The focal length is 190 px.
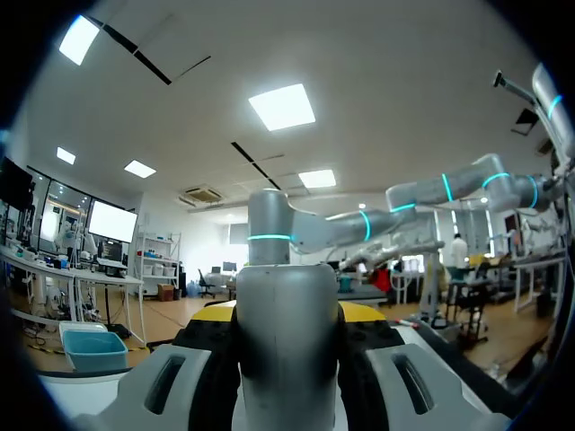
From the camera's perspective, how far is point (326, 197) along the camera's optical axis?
410.7 cm

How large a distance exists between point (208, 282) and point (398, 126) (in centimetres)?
566.4

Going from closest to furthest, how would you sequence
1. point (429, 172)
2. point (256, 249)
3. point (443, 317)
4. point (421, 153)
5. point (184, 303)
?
point (256, 249) → point (443, 317) → point (421, 153) → point (429, 172) → point (184, 303)

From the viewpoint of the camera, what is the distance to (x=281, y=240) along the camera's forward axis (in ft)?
1.394

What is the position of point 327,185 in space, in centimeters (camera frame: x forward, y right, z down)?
(371.6, 70.5, -73.7)

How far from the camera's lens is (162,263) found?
3.954 metres

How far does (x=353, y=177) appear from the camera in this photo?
3399mm

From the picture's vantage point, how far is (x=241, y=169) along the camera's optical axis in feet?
10.298

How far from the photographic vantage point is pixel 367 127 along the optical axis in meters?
2.074

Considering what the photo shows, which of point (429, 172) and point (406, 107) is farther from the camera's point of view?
point (429, 172)

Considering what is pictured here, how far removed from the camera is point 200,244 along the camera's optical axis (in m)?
5.176

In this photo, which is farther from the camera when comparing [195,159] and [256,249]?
[195,159]

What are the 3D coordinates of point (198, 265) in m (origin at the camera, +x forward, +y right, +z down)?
(4.972, -2.740, 1.256)

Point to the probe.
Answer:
(287,333)

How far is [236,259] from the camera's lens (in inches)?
211.40

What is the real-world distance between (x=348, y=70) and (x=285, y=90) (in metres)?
0.648

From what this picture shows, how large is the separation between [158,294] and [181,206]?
8.401 feet

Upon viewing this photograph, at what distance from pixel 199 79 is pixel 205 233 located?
475.6cm
